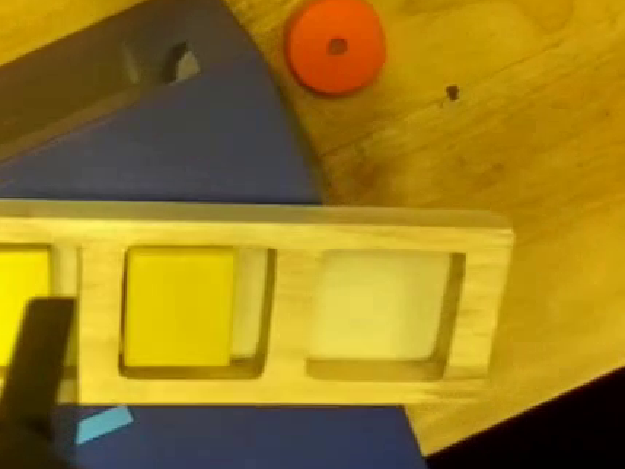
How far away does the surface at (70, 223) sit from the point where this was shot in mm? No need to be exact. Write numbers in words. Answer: Two hundred sixty-one millimetres
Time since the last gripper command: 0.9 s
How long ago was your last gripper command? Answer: My last gripper command was 0.9 seconds ago.
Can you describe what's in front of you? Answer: A pale wooden tray with square compartments lies across dark blue material on a wooden surface, with yellow pieces in some of its compartments. Above it is a round orange-red piece with a small hole in its middle. A dark, blurry shape at the lower left looks like part of the gripper.
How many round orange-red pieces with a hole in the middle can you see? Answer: I can see one.
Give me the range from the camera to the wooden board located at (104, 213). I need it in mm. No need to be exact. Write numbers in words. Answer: Two hundred sixty-seven millimetres
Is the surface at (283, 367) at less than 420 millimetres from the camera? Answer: Yes
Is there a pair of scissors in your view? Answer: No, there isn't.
